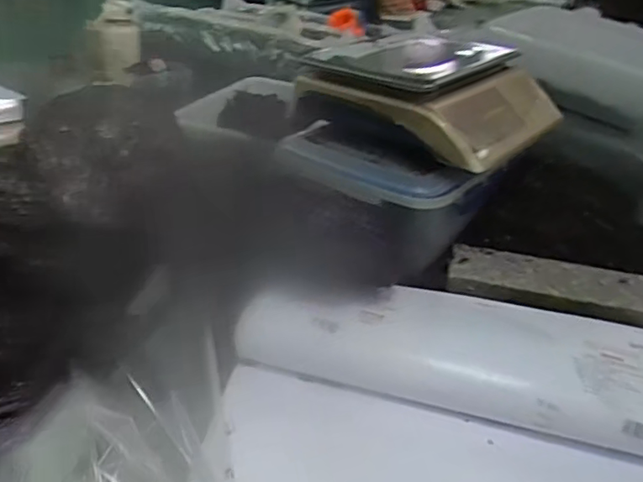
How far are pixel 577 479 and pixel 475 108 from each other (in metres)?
0.526

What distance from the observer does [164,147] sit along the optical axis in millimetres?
808

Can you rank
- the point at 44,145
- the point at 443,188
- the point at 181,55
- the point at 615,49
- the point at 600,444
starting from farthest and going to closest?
the point at 181,55 > the point at 615,49 > the point at 443,188 > the point at 44,145 > the point at 600,444

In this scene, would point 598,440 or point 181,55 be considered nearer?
point 598,440

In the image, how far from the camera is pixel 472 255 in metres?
0.913

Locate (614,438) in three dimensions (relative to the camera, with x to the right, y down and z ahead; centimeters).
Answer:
(28.8, 19.5, 59.1)

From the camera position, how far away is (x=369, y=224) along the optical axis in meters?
0.735

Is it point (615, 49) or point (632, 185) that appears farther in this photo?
point (615, 49)

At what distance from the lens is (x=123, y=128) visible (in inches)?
30.79

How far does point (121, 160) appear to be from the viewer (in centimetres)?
77.4

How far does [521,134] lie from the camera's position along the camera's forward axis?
925 millimetres

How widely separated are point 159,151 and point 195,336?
0.268 metres

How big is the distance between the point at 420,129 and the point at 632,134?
0.502 metres

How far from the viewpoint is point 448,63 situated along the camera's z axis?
994 mm

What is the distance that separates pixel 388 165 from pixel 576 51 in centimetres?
73.1

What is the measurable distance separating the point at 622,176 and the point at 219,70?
100.1 cm

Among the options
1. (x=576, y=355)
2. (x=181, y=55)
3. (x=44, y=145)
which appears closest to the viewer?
(x=576, y=355)

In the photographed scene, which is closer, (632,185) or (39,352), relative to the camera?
(39,352)

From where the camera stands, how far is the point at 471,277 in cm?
86.4

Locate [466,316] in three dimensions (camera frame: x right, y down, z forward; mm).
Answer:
(173, 90, 714)

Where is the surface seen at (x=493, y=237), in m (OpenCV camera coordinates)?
(0.270, -0.006, 0.936)

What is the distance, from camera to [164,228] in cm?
74.5

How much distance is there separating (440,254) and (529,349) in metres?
0.250
